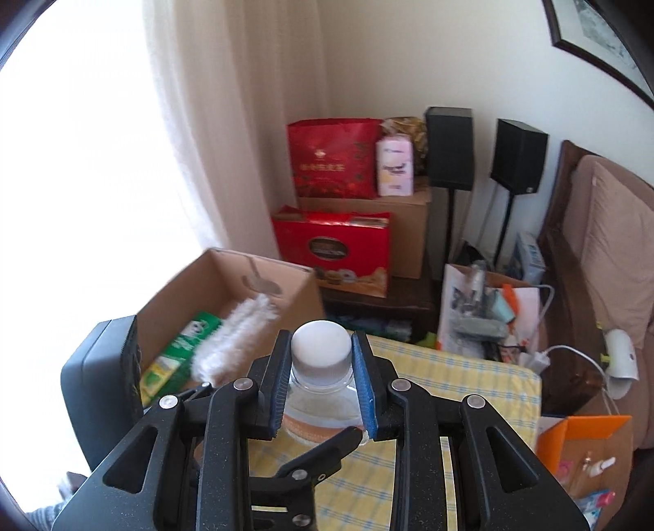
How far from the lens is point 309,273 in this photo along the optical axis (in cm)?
34.9

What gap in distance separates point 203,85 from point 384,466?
0.647m

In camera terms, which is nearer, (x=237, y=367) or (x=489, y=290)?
(x=237, y=367)

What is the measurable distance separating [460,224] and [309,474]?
1019mm

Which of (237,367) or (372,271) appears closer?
(237,367)

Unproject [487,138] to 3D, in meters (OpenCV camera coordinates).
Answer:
(0.592, -0.469, 0.652)

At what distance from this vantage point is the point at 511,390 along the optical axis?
0.282m

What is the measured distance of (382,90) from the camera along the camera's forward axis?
27.95 inches

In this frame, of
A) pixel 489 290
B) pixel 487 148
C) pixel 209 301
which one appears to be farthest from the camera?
pixel 487 148

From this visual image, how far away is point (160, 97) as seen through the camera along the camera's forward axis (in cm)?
26.0

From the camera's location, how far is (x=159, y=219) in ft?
1.398

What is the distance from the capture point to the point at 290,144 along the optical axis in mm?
615

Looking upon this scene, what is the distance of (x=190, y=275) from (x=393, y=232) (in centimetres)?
52.6

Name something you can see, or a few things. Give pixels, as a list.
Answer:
- orange box [581, 449]
- sofa [604, 244]

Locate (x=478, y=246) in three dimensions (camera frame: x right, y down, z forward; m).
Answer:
(0.668, -0.107, 0.911)

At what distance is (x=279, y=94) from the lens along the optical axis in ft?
1.715

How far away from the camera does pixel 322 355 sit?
0.101 meters

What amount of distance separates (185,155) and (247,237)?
22.5 cm
